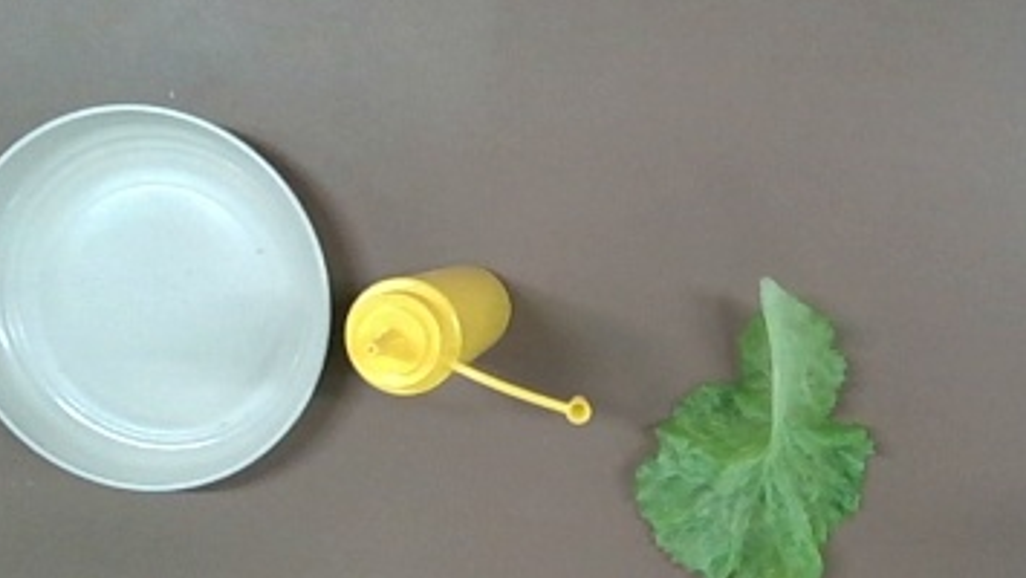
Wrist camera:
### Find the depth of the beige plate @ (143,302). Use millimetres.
Approximately 587 mm.

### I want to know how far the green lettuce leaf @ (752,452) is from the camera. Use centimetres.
Approximately 57.7 cm.

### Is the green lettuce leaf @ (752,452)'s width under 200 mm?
Yes.

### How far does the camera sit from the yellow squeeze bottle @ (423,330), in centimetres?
Approximately 44.2 cm.

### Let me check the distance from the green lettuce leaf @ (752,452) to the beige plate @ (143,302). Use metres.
Approximately 0.330 m.

